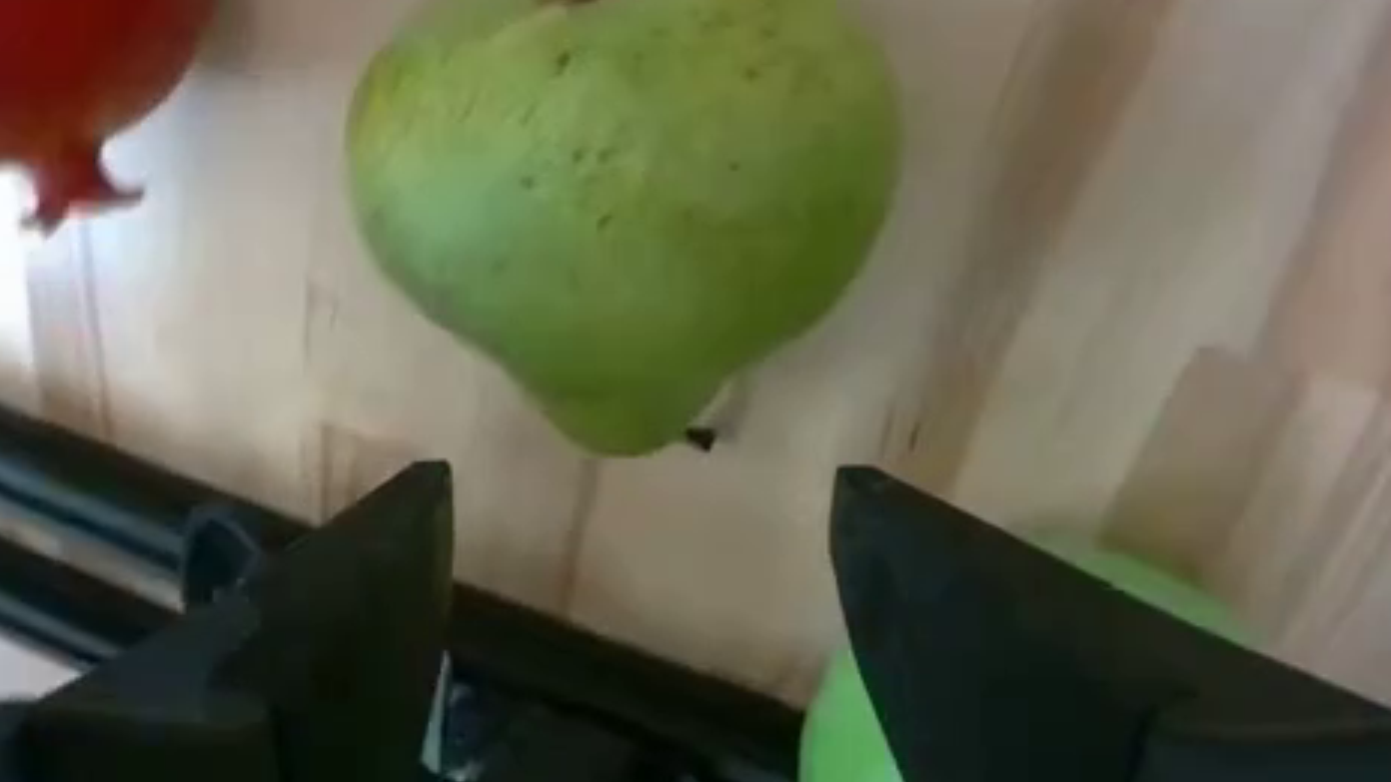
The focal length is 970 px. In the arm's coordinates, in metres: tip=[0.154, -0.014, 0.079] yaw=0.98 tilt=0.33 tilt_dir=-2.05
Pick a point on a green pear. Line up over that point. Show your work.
Green pear: at (622, 178)
Going straight down, the gripper lands at: (682, 430)
Gap right in the picture ≈ -0.007 m
Gap up in the picture ≈ 0.035 m
Picture right, in the arm's axes = (cos(yaw), sin(yaw)) = (cos(0.98), sin(0.98)) = (0.557, 0.830)
Picture up, in the arm's axes = (-sin(yaw), cos(yaw)) = (-0.830, 0.557)
Move = gap right × picture right + gap up × picture up = -0.007 × (0.557, 0.830) + 0.035 × (-0.830, 0.557) = (-0.033, 0.014) m
New position = tip + move = (0.154, -0.014) + (-0.033, 0.014) = (0.121, 0.000) m
Length of the move = √((-0.033)² + 0.014²) = 0.036 m
Lined up before the move (within 0.02 m)? 0.036 ≥ 0.02, so no
